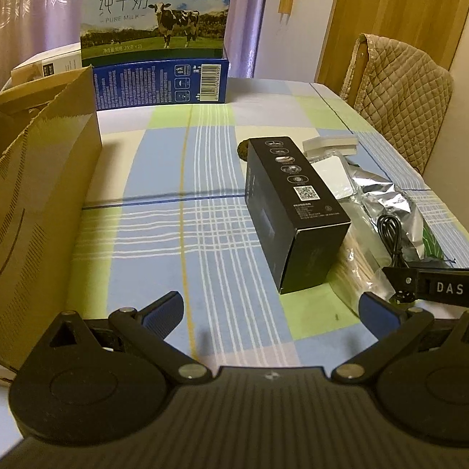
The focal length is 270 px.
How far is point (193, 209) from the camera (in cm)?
27.8
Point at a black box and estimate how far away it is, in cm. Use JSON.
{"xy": [293, 213], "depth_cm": 17.9}
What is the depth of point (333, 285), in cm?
23.2
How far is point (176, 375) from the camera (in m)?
0.057
